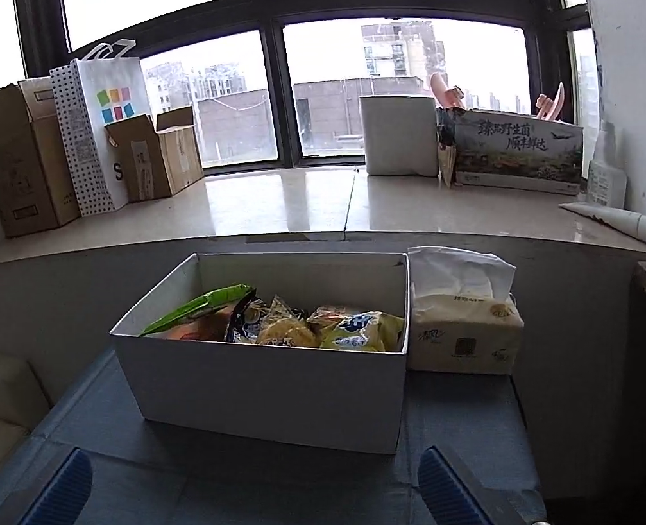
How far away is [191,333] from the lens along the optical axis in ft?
1.290

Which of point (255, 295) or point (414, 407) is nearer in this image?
point (414, 407)

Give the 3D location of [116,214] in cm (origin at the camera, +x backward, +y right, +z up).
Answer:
(-80.3, -45.7, 12.4)

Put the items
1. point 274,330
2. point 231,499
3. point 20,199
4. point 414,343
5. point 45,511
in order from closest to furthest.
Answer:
point 45,511 < point 231,499 < point 274,330 < point 414,343 < point 20,199

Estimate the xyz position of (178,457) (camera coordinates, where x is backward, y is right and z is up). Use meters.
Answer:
(-0.343, -0.143, -0.196)

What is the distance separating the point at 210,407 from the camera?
0.362 meters

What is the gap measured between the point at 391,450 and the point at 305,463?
0.084m

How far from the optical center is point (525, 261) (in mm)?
515

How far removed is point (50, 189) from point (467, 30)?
1133mm

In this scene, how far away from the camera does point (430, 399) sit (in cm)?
40.9

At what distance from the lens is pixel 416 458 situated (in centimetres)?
33.6

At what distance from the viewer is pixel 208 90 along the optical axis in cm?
103.3

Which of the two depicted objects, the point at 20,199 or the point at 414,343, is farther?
the point at 20,199

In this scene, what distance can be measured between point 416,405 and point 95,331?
0.609m

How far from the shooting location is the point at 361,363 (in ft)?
0.997

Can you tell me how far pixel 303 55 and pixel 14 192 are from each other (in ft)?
2.732

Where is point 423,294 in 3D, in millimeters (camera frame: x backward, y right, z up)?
(-459, 119, -35)

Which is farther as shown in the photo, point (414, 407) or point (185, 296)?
point (185, 296)

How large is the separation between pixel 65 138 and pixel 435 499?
3.308ft

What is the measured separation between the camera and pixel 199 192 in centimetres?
89.3

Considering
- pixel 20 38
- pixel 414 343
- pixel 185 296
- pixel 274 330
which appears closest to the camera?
pixel 274 330

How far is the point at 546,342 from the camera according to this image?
0.553 meters

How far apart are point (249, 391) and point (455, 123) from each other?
0.657m
